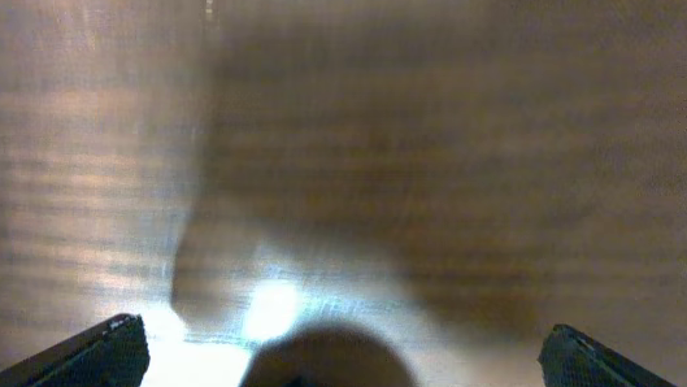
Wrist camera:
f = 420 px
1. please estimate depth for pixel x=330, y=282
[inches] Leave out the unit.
4.2
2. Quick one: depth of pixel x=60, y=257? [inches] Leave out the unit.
4.3
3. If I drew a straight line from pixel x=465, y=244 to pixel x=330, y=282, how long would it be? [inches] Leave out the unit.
1.4
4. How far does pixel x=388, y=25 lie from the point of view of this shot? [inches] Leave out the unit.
3.8
